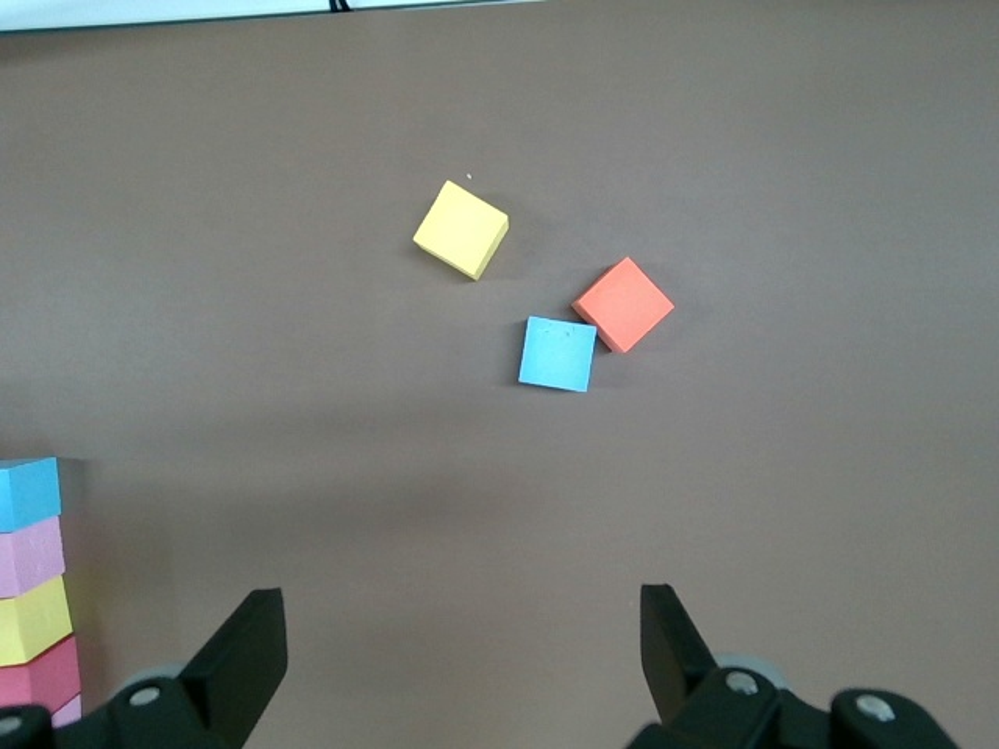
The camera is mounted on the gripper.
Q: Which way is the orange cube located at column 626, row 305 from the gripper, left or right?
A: right
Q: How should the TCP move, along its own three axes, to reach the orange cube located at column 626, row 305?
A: right: 12.2 cm, up: 8.0 cm and forward: 37.3 cm
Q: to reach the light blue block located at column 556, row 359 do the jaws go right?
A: yep
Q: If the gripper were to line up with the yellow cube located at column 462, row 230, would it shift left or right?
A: left
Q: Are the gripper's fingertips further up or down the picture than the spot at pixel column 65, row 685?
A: up
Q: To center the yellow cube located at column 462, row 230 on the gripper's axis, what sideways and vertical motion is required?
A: left: 2.1 cm and up: 14.4 cm
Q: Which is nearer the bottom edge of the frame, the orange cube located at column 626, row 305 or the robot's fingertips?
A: the robot's fingertips
